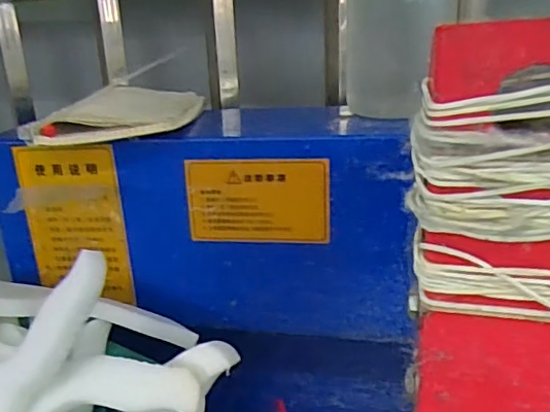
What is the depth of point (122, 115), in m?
0.435
